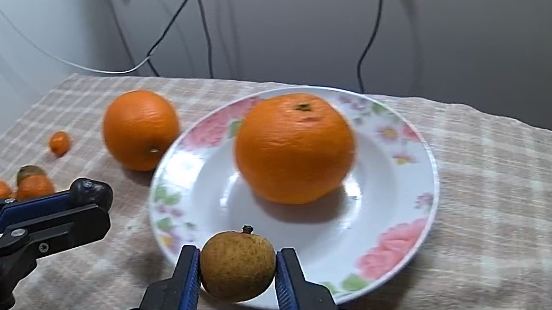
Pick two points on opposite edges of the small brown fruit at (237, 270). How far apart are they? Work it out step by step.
Actual size ≈ 2.6 cm
Opposite edges: (227, 230), (246, 301)
Apparent size = sqrt((246 - 227)^2 + (301 - 230)^2) = 73 px
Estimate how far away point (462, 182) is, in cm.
19.2
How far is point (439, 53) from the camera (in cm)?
34.5
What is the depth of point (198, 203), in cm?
21.3
